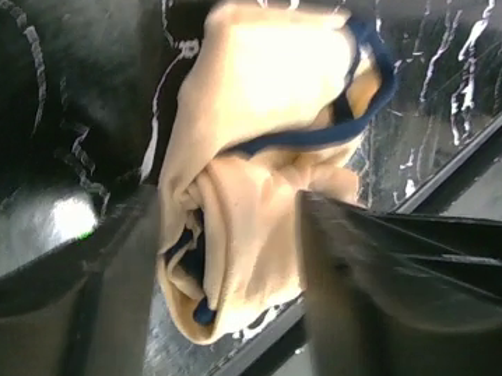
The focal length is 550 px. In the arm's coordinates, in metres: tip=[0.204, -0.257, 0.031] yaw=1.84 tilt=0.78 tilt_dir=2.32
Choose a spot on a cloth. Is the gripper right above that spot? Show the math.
Cloth: pixel (281, 92)
Going straight down, the gripper lands at: (228, 196)
Gap right in the image ≈ 0.027 m
Gap up in the image ≈ 0.019 m
Image right, in the arm's axes = (cos(yaw), sin(yaw)) = (cos(1.84), sin(1.84)) = (-0.266, 0.964)
Image up, in the arm's axes = (-sin(yaw), cos(yaw)) = (-0.964, -0.266)
Move = gap right × image right + gap up × image up = 0.027 × (-0.266, 0.964) + 0.019 × (-0.964, -0.266) = (-0.025, 0.021) m
New position = tip + move = (0.204, -0.257) + (-0.025, 0.021) = (0.179, -0.236) m
Length of the move = √((-0.025)² + 0.021²) = 0.033 m
Lined up (within 0.02 m)? 0.033 ≥ 0.02, so no
